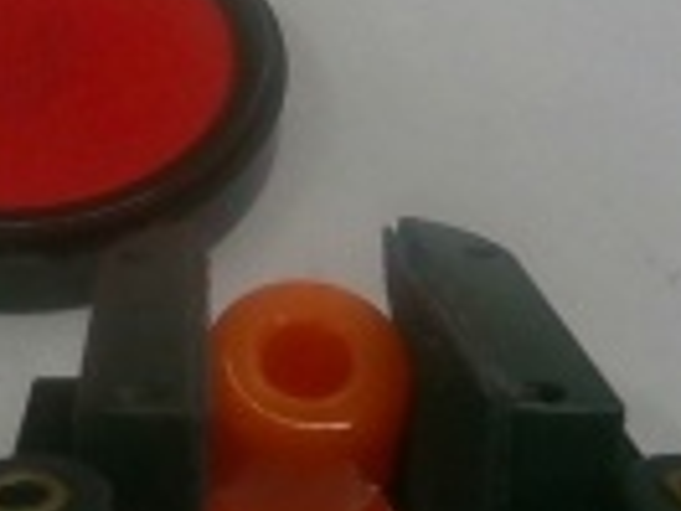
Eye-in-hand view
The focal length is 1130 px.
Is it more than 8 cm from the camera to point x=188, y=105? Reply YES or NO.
YES
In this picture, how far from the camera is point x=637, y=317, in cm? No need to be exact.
roughly 15 cm
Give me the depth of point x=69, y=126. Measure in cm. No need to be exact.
roughly 14 cm
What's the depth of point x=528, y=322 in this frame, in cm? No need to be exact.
roughly 8 cm
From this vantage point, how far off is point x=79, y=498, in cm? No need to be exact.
roughly 7 cm
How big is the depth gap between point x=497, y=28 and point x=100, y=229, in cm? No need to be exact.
roughly 5 cm
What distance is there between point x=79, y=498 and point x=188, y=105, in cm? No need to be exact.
roughly 9 cm
